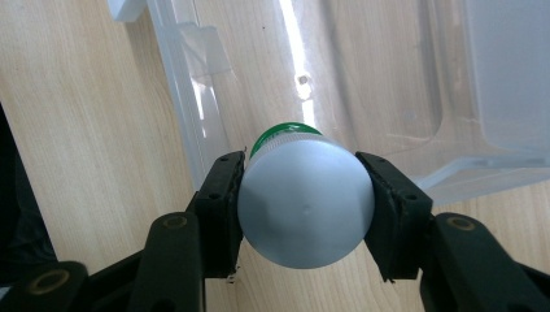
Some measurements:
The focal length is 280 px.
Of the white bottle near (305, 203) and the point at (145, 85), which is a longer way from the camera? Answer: For the white bottle near (305, 203) versus the point at (145, 85), the deeper object is the point at (145, 85).
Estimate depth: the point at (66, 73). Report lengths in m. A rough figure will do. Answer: The point at (66, 73) sits 0.20 metres from the camera.
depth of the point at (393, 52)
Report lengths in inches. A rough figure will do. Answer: Seen from the camera, the point at (393, 52) lies at a depth of 9 inches.
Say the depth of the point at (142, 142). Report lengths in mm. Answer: The point at (142, 142) sits 214 millimetres from the camera.
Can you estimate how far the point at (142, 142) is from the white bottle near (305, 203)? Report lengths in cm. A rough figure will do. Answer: The vector from the white bottle near (305, 203) to the point at (142, 142) has a length of 17 centimetres.
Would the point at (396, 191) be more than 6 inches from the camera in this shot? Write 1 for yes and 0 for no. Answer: 0
